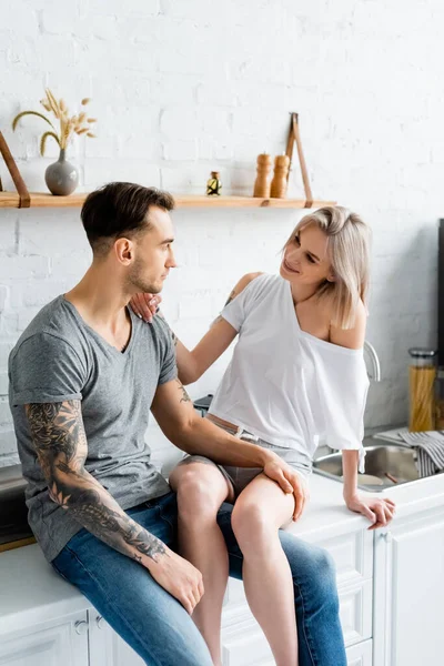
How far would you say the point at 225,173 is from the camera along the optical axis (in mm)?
2775

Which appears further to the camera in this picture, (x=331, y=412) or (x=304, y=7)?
(x=304, y=7)

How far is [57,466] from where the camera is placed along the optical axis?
70.1 inches

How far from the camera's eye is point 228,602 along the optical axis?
2.15 meters

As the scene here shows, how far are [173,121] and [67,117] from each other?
41cm

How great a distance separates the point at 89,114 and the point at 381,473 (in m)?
1.58

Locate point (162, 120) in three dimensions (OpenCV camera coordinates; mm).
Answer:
(-180, -646, 2604)

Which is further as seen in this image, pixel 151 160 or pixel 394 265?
pixel 394 265

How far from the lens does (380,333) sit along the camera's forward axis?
336cm

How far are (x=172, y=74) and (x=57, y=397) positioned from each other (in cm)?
126

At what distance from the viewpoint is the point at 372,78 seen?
3.15m

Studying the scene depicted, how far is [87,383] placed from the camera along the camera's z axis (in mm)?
1889

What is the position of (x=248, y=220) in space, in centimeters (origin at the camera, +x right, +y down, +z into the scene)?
(9, -38, 287)

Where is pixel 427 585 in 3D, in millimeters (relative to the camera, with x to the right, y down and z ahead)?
(630, 773, 2623)

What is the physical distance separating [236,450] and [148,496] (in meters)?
0.26

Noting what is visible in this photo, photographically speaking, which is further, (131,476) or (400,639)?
(400,639)

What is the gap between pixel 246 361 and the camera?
2348 mm

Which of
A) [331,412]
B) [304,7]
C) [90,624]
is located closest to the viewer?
[90,624]

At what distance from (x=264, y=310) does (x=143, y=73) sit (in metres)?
0.80

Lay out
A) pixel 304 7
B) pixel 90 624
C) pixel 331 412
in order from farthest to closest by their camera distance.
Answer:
pixel 304 7 > pixel 331 412 > pixel 90 624

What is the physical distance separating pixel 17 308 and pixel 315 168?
122cm

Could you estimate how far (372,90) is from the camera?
124 inches

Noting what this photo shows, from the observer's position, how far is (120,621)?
175 centimetres
